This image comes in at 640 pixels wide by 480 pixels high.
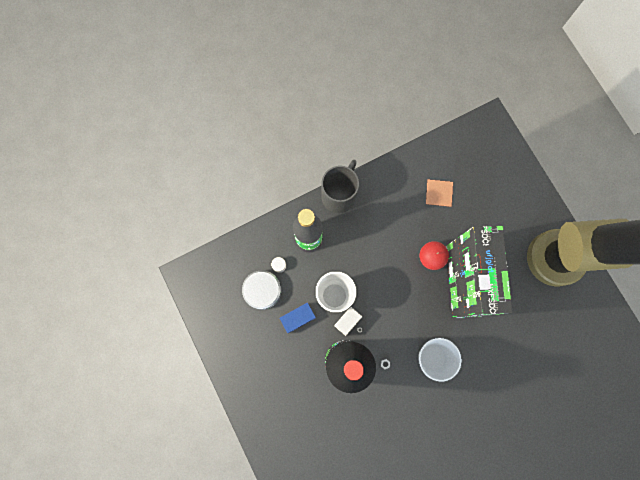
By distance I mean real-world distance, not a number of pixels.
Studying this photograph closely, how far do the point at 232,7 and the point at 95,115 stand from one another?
0.677 metres

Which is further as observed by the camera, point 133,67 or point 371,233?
point 133,67

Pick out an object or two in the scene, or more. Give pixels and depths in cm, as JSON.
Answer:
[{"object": "block", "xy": [297, 318], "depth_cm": 110.2}]

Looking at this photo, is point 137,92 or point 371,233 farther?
point 137,92

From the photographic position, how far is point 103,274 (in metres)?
1.800

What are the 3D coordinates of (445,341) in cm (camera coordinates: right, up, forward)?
(26.1, -21.1, 105.4)

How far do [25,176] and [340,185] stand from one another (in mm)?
1328

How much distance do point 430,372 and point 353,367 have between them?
34.0 centimetres

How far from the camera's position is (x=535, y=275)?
114.0cm

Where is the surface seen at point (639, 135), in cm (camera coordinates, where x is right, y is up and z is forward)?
(119.2, 39.0, 188.9)

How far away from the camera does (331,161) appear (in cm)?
187.4

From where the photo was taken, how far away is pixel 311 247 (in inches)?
43.13

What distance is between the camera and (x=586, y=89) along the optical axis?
1.923m

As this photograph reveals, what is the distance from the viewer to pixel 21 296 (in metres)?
1.787

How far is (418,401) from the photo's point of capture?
1.100m

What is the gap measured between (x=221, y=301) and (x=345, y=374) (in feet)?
1.411

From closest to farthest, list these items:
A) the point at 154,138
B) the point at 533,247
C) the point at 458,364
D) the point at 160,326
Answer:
the point at 458,364, the point at 533,247, the point at 160,326, the point at 154,138

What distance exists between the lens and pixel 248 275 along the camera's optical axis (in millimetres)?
1120
